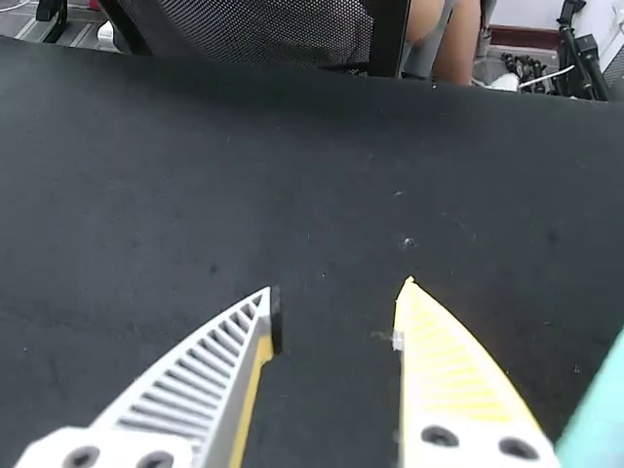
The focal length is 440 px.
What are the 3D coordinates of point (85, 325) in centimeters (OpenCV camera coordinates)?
(-14.8, 6.7, 30.6)

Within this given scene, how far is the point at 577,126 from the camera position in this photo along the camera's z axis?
0.412m

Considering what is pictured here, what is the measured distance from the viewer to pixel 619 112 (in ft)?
1.386

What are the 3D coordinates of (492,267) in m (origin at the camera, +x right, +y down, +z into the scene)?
(0.142, 0.030, 0.331)

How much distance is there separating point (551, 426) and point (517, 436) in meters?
0.241

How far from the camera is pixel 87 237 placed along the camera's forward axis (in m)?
0.345

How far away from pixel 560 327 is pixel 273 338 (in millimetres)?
264

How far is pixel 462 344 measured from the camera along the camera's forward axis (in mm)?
103

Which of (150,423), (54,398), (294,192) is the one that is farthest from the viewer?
(294,192)

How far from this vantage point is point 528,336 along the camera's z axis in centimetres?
30.1

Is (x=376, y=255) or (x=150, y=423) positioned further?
(x=376, y=255)

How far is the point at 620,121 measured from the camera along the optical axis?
0.416 metres

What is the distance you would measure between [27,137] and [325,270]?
11.73 inches

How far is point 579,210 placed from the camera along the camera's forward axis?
0.360 m

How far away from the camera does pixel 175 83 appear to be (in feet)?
1.462

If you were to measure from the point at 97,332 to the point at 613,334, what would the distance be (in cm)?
35.2

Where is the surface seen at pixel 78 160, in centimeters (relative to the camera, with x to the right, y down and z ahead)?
(-19.5, -5.9, 38.9)

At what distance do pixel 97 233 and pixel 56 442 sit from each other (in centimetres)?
30.2

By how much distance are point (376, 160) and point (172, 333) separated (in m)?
0.220

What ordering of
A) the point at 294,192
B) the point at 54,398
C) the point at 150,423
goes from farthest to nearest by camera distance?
the point at 294,192, the point at 54,398, the point at 150,423

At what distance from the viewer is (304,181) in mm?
376

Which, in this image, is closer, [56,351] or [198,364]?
[198,364]

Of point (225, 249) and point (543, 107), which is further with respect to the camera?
point (543, 107)
